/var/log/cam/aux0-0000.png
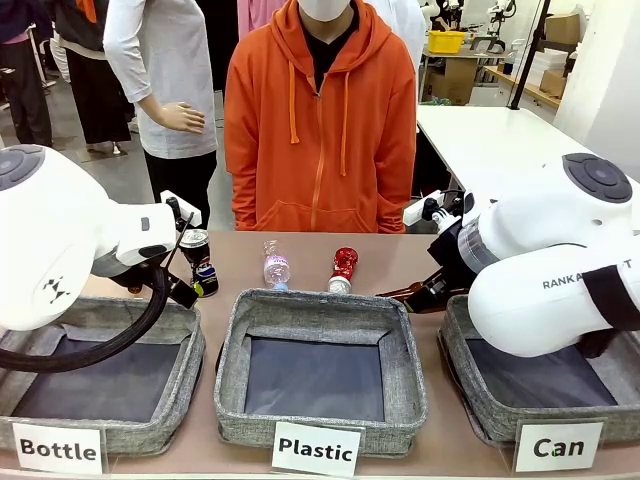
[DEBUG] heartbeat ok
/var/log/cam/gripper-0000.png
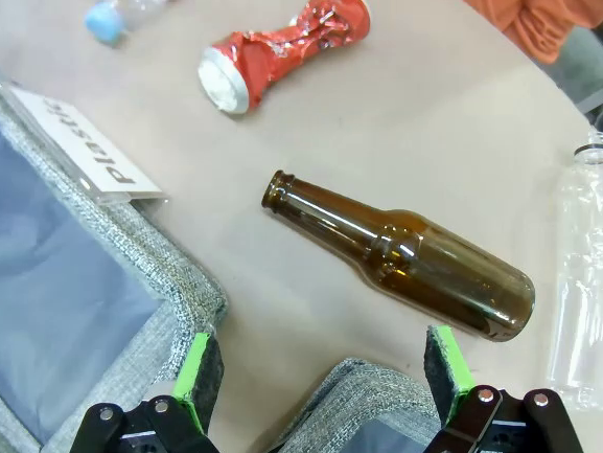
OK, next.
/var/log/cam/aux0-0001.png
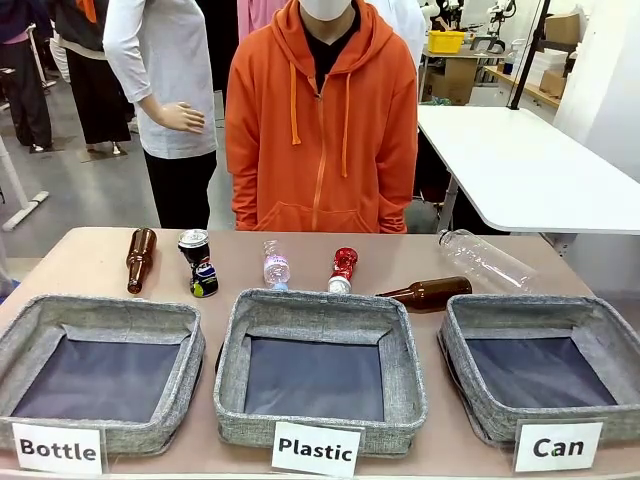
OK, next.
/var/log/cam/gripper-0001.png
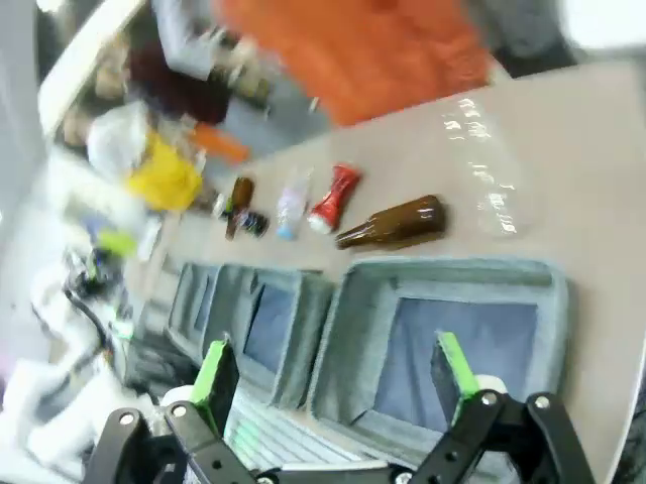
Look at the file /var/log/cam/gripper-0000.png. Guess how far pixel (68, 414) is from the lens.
207 mm
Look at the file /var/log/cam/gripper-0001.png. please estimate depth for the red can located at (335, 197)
660 mm
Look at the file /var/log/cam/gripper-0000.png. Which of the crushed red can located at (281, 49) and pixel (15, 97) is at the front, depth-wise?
pixel (15, 97)
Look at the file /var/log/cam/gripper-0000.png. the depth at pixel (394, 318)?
255 mm
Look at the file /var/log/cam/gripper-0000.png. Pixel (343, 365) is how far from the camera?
241 mm
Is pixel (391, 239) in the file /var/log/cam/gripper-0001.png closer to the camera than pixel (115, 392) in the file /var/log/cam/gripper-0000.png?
nope
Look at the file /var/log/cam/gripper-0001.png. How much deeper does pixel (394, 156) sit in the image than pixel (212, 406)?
526 mm
